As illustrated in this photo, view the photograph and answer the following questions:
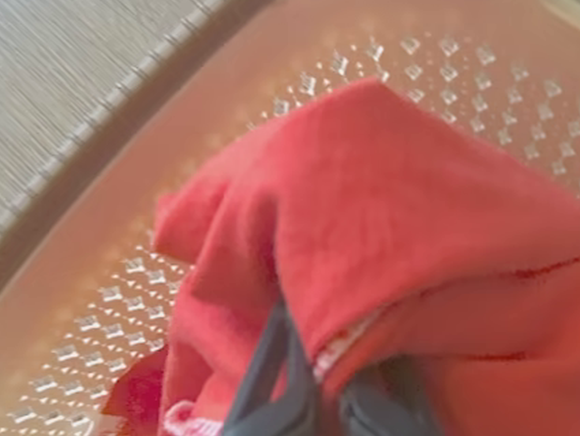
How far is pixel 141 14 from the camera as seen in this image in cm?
41.3

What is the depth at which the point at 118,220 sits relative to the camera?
215mm

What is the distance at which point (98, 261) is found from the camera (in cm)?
21.9

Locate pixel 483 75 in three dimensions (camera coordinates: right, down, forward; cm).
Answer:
(6.2, -4.6, 21.2)

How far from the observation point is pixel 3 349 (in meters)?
0.21

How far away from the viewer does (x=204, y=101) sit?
0.702 ft

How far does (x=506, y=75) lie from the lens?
0.678 ft

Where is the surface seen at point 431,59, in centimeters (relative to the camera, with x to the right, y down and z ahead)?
(4.6, -5.1, 21.5)

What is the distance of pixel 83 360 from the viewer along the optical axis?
237 mm

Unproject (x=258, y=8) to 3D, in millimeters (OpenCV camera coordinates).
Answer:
(-9, -64, 210)

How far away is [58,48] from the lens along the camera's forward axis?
42.1cm

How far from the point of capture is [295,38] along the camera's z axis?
21.7 centimetres
